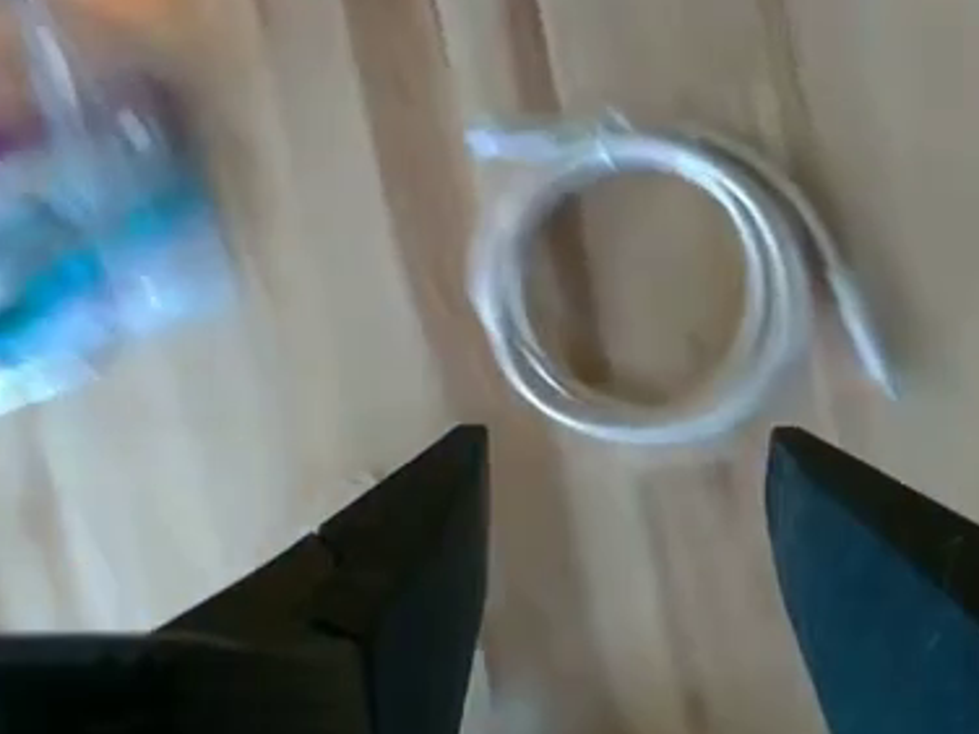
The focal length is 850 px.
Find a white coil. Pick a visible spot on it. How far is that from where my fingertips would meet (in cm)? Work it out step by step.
Where the fingertips would meet: at (631, 482), depth ~ 11.0 cm
White coil: at (787, 245), depth ~ 33.6 cm
Ahead = object depth - fingertip depth = 33.6 - 11.0 = 22.6 cm
Right of the fingertips ~ 8.3 cm
Down from the fingertips ~ -5.5 cm
Straight-line distance = sqrt(ahead**2 + right**2 + down**2) = sqrt(22.6**2 + 8.3**2 + (-5.5)**2) = 24.7 cm
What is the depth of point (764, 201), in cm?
33.7
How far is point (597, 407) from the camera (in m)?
0.363
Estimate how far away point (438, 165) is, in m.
0.382
